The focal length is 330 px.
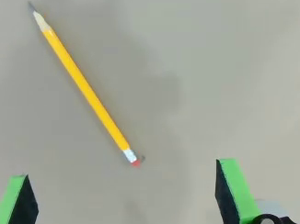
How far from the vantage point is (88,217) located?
1.000 ft

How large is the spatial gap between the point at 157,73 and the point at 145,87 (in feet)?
0.049

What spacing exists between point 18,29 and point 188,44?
138 millimetres

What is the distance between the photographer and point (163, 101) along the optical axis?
281 millimetres

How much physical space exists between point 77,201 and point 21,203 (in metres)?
0.175

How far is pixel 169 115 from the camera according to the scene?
285 mm

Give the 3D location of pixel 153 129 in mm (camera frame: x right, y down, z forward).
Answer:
(3, 16, 287)

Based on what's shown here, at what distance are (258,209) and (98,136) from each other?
0.189 meters

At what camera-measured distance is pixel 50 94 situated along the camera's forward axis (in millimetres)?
264

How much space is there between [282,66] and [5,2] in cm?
24.5

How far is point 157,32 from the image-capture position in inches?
10.33

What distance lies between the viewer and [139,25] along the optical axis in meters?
0.258

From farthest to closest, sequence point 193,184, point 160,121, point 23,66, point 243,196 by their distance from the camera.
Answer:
point 193,184 → point 160,121 → point 23,66 → point 243,196

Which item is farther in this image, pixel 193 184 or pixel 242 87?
pixel 193 184

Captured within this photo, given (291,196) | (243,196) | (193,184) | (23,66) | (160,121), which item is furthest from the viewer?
(291,196)

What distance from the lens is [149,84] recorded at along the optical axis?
27.4 cm

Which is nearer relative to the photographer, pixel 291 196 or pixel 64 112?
pixel 64 112

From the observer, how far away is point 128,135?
0.935 feet

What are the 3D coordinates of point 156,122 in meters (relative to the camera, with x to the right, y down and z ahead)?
(0.005, 0.009, 0.285)

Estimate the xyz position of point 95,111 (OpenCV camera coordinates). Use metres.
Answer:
(-0.045, 0.000, 0.274)

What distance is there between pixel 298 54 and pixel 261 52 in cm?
4.0

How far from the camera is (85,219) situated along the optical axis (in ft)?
1.000

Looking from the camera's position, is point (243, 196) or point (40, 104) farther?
point (40, 104)
